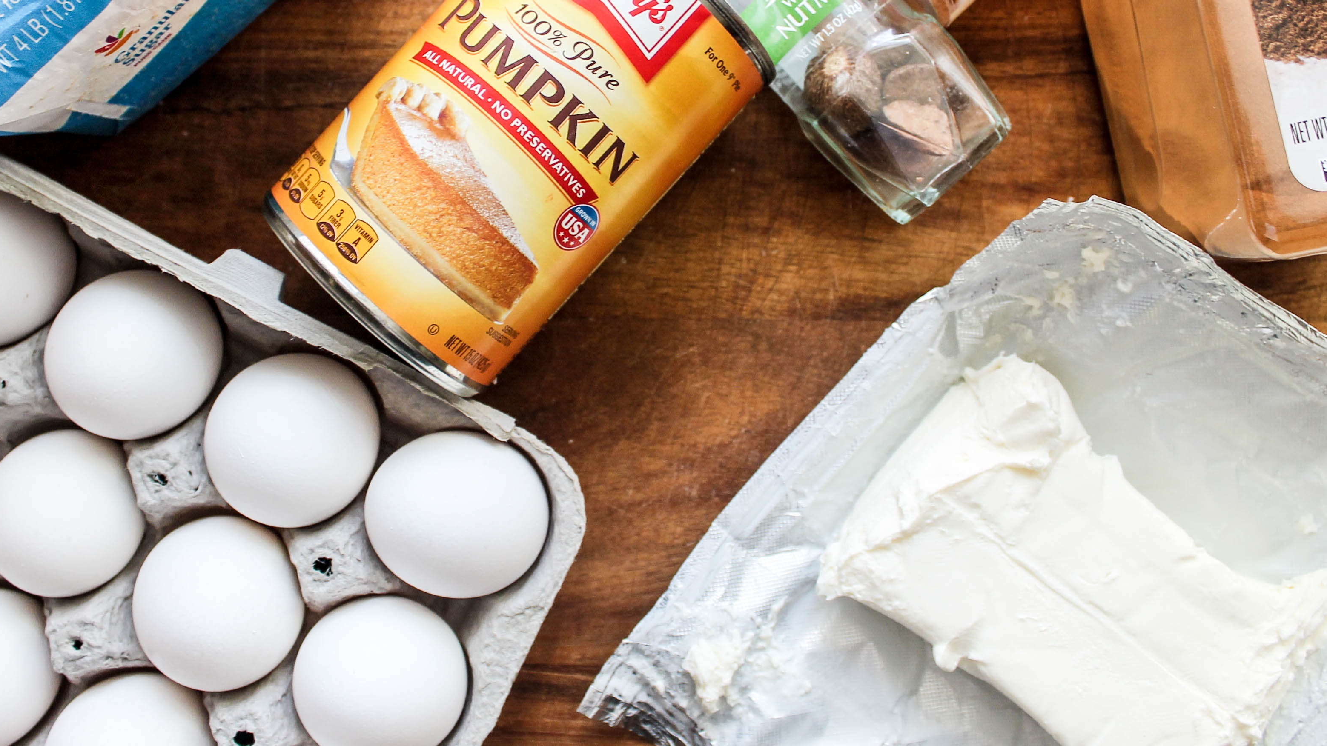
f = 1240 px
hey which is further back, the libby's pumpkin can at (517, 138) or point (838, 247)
point (838, 247)
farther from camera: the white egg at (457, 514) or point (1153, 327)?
point (1153, 327)
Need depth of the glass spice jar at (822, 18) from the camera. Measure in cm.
around 31.3 centimetres
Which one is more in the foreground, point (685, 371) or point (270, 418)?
point (270, 418)
